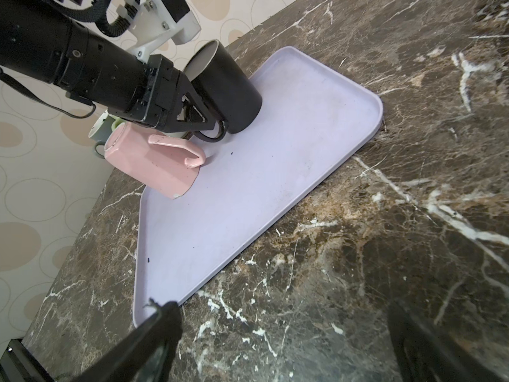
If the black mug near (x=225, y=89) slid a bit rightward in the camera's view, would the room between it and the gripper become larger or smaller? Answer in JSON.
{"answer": "smaller"}

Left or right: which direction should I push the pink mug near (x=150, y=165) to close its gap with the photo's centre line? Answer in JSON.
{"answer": "right"}

